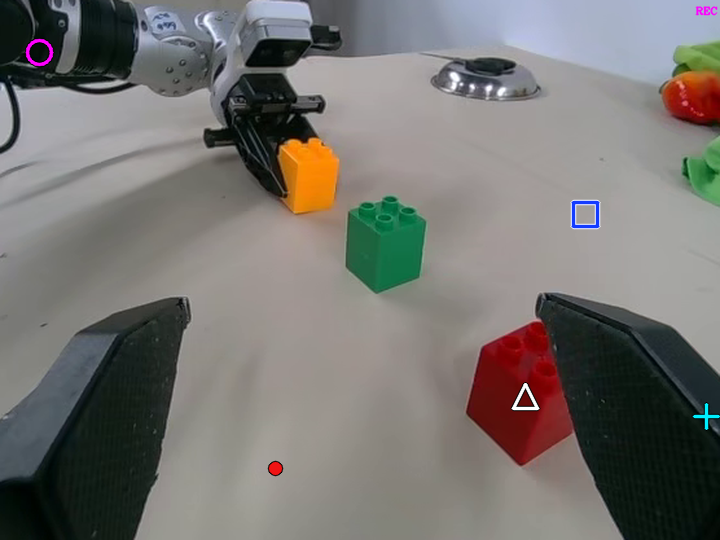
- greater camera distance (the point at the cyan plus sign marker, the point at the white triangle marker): point at the white triangle marker
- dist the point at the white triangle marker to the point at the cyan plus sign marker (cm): 13
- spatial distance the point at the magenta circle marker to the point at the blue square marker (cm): 41
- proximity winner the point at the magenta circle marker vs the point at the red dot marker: point at the red dot marker
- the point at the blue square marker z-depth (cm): 41
